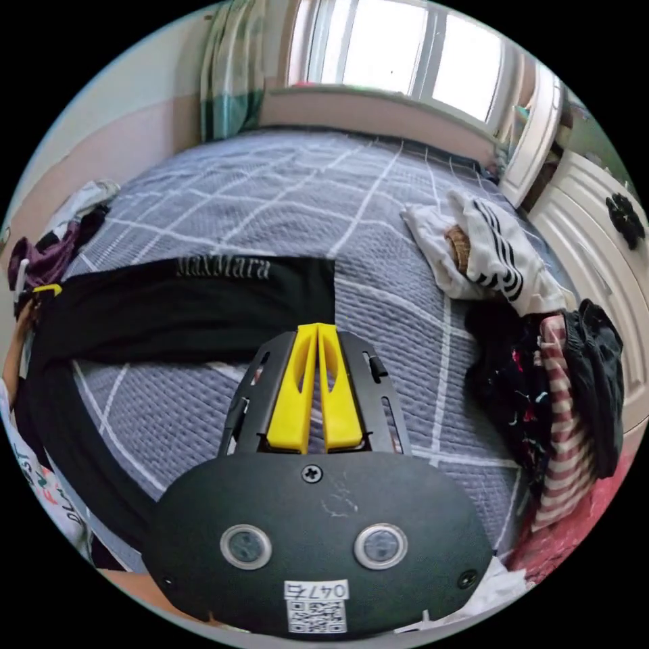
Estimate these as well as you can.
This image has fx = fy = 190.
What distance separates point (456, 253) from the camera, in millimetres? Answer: ~265 millimetres
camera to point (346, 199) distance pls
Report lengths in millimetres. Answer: ~386 millimetres
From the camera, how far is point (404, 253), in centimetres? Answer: ~30.0 centimetres
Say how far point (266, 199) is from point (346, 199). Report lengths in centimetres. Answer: ~18.8 centimetres
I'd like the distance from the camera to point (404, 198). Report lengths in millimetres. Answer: ~426 millimetres
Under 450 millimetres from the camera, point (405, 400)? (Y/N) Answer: Y
